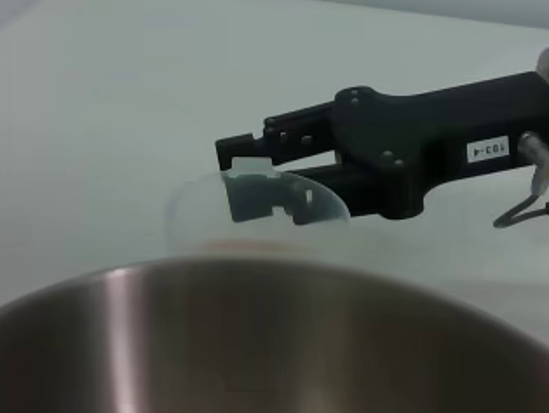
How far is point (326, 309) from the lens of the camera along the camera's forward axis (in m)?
0.361

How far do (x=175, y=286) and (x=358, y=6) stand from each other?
49.9 cm

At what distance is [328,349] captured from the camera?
1.188 ft

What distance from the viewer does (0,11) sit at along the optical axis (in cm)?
74.5

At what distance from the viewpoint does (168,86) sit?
677 millimetres

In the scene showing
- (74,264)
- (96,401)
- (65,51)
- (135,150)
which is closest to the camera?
(96,401)

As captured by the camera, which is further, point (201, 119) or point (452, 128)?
point (201, 119)

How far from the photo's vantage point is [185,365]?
360 millimetres

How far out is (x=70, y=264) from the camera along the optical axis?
50.4 cm

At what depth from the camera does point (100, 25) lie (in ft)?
2.498

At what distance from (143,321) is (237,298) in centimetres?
3.3

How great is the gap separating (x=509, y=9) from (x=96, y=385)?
0.539 m

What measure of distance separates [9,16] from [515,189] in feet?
1.269

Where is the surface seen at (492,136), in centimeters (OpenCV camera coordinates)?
(8.8, -2.8, 43.8)

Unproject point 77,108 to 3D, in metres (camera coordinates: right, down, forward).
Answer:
(-0.121, -0.060, 0.645)

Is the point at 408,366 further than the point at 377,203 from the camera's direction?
No

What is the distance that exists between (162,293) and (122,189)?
219 millimetres

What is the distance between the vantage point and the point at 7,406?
0.327m

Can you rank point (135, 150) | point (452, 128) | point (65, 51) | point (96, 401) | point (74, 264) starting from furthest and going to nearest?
point (65, 51)
point (135, 150)
point (74, 264)
point (452, 128)
point (96, 401)

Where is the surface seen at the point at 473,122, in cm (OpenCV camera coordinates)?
(8.0, -3.4, 43.7)

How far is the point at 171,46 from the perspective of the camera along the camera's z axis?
2.402 ft

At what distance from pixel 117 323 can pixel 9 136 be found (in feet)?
0.954

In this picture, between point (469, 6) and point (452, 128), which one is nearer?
point (452, 128)
